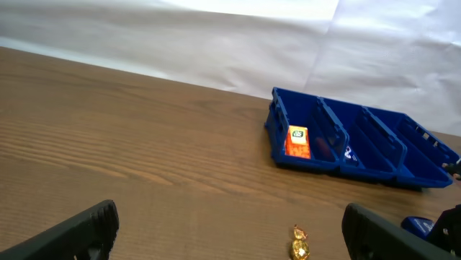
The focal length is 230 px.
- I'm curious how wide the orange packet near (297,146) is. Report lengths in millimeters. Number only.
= 39
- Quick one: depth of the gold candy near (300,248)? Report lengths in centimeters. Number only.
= 26.1
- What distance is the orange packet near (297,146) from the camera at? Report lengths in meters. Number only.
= 0.385
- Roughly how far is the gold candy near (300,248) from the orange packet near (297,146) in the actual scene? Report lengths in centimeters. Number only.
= 16.6
